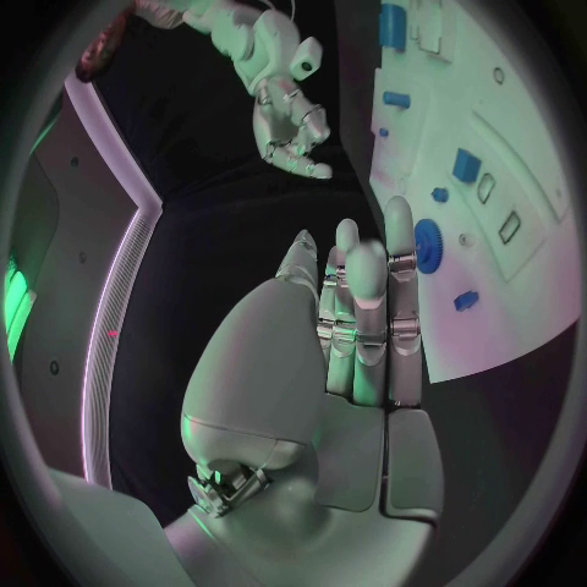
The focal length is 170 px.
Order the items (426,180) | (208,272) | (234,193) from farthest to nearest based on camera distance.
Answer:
(234,193) > (208,272) > (426,180)

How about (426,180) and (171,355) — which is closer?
(426,180)

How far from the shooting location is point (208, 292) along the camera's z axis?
2.173 ft

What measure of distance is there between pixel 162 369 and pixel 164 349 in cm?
7.8

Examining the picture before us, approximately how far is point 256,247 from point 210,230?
1.125 ft

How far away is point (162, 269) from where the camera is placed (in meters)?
0.812

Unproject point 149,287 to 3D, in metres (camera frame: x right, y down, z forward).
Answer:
(-0.885, -0.030, 0.780)

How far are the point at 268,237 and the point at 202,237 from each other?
415 mm

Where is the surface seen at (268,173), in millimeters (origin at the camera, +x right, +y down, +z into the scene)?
(-175, -616, 949)

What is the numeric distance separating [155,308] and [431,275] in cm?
107.6

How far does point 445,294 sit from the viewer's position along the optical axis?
6.37 inches

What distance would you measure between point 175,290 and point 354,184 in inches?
40.49

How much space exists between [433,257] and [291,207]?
696 millimetres

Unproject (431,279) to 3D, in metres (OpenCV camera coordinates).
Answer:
(0.191, -0.017, 0.190)

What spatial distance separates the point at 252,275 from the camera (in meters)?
0.648

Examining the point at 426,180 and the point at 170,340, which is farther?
the point at 170,340

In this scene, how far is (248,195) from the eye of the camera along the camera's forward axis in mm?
884

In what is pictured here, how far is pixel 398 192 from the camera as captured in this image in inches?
9.32

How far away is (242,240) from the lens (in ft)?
2.421

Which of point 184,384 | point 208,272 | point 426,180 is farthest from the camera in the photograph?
point 208,272

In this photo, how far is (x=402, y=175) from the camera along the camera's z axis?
8.17 inches

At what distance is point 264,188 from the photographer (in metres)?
0.878
